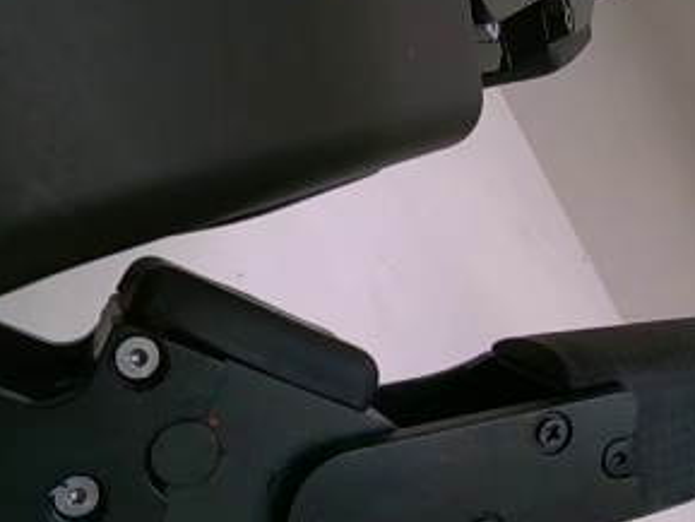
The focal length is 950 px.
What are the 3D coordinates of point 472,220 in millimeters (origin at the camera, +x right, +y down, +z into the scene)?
(59, -19, 444)

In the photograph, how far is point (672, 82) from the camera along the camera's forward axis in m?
0.526

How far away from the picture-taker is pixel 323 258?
326mm

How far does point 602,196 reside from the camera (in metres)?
0.541

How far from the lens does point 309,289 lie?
0.310 metres

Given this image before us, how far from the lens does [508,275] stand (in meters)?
0.443

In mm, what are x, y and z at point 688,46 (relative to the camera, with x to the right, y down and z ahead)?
(189, -118, 522)

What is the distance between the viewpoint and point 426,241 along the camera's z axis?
39.5 cm

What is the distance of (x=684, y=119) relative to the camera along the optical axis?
1.719 ft

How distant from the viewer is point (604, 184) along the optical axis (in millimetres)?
541

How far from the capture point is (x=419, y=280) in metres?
0.374

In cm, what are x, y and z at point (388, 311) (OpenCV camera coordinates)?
(1.5, 1.9, 34.2)
